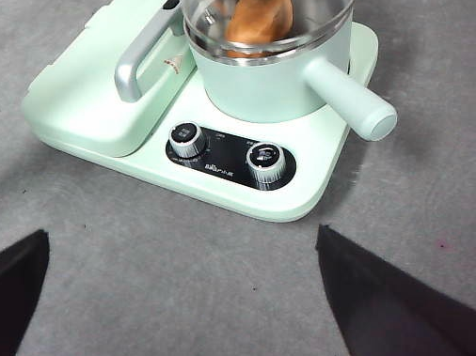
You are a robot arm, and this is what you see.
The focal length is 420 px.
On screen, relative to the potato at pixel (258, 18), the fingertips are lower.
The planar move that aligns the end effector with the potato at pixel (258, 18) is 7.2 centimetres to the right and 3.5 centimetres up.
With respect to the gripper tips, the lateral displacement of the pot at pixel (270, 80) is 7.8 centimetres to the right.
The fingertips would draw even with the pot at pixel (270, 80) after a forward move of 26.6 centimetres.
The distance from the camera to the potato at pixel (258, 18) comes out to 40.3 centimetres.
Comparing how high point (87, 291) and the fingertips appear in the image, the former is lower.
